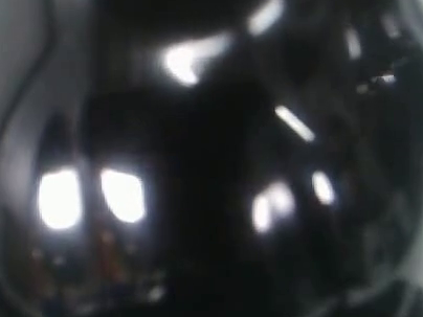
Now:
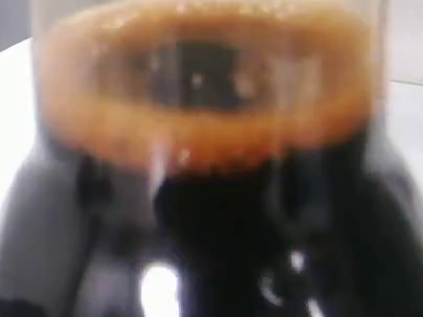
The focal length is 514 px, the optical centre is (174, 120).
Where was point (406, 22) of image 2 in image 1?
out of view
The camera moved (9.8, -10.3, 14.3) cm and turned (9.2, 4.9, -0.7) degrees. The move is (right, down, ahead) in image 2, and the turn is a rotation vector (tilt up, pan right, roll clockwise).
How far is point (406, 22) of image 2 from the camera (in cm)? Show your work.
Same point in image 1: out of view, so can't triangulate
Estimated depth ≈ 69.0 cm
